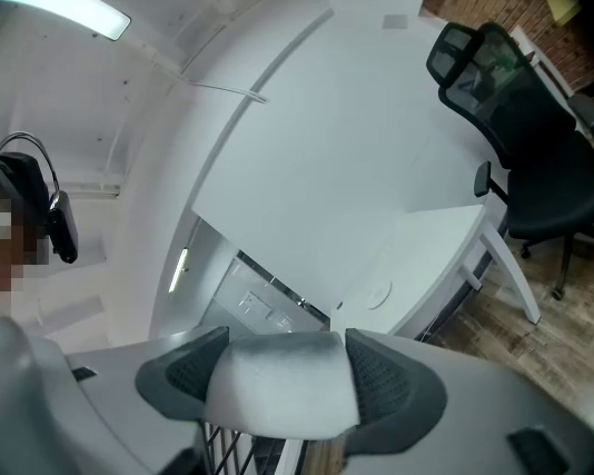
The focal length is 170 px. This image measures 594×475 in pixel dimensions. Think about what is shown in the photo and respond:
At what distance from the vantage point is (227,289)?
3.95 meters

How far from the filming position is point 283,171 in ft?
3.69

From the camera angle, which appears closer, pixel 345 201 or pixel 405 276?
pixel 405 276

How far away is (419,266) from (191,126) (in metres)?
1.88

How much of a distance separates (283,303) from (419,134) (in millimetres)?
3744

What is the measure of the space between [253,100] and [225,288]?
157.59 inches

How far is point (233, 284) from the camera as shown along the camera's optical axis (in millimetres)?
3887

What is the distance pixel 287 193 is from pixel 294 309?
321.4 cm

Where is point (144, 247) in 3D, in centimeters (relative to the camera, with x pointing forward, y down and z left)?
(148.1, 8.7, 172.0)

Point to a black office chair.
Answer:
(533, 154)

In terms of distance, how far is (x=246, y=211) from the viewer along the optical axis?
1.21 m

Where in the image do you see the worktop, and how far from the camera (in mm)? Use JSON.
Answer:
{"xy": [401, 256], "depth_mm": 733}

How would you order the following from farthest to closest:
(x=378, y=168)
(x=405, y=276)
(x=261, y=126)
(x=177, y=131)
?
(x=177, y=131) > (x=261, y=126) > (x=378, y=168) > (x=405, y=276)

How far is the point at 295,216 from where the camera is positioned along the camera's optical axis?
1.14 metres

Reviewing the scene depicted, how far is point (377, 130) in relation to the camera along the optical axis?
3.167ft

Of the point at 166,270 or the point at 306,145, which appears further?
the point at 166,270

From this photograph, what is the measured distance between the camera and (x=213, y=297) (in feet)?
13.16

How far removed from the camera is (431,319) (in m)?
0.98

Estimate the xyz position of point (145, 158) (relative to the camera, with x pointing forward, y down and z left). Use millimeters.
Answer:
(1356, -899, 1632)
